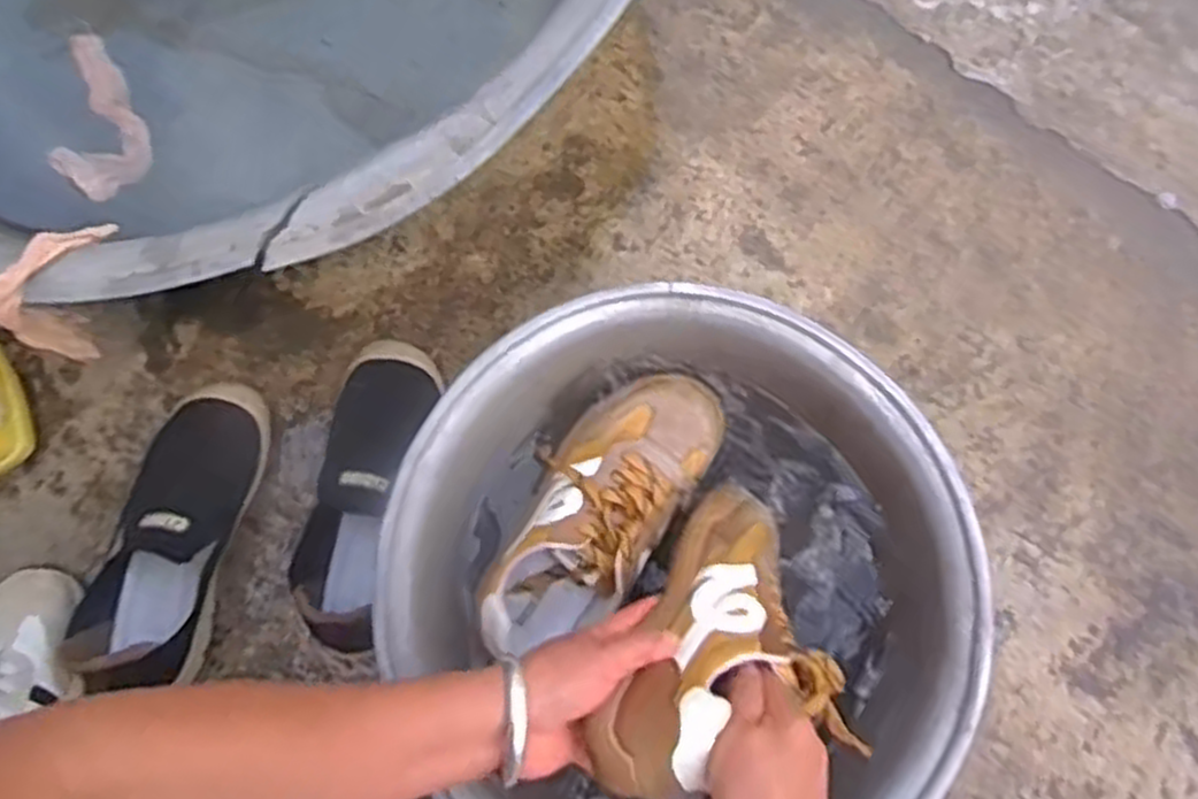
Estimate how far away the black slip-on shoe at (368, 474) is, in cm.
72.1
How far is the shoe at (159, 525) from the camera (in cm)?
71.6
